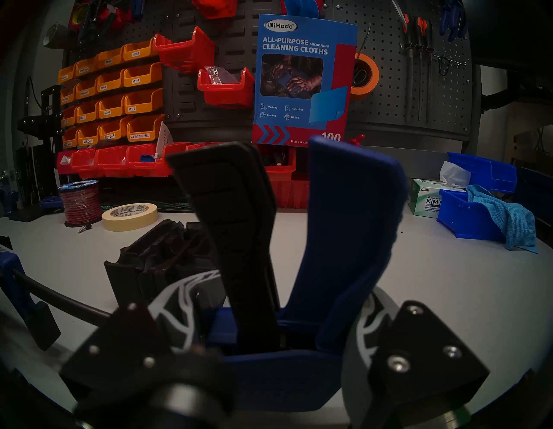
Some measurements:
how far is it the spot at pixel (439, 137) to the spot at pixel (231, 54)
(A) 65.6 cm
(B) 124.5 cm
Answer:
A
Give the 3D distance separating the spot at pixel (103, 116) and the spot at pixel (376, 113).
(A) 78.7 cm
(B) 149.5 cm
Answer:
A
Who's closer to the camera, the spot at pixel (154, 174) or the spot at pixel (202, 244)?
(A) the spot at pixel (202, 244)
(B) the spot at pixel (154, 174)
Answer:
A
